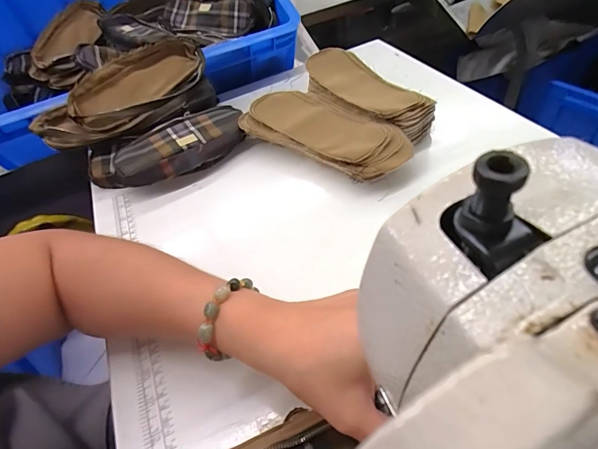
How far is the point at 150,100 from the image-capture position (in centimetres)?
50.1

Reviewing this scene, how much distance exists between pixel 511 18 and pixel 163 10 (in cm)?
87.2

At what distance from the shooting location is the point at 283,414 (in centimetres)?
27.0

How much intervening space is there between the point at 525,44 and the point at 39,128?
1.277 meters

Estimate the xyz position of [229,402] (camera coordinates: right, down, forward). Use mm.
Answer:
(-53, 136, 280)

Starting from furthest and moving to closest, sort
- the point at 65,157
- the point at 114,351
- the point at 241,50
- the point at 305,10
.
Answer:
the point at 305,10
the point at 65,157
the point at 241,50
the point at 114,351

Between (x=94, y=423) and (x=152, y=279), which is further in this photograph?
(x=94, y=423)

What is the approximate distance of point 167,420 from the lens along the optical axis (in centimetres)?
27.8

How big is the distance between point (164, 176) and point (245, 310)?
263 millimetres

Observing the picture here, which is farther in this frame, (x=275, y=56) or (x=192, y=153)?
(x=275, y=56)

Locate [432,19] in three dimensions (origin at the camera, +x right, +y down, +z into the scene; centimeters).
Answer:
(34.3, -52.6, 93.7)

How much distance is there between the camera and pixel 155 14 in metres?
0.715

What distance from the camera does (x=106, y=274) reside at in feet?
0.926

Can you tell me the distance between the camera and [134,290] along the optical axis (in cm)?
27.2

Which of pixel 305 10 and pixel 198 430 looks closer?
pixel 198 430

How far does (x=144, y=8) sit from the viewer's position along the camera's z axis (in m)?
0.731

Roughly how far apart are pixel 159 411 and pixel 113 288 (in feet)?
0.333

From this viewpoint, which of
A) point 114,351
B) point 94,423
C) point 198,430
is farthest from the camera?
point 94,423

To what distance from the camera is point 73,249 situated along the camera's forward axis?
11.82 inches

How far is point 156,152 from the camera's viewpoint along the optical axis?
46.1cm

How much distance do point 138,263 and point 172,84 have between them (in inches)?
12.66

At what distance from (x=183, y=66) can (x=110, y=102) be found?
4.40 inches

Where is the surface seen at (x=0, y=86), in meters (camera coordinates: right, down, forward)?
(-0.530, -0.245, 0.650)
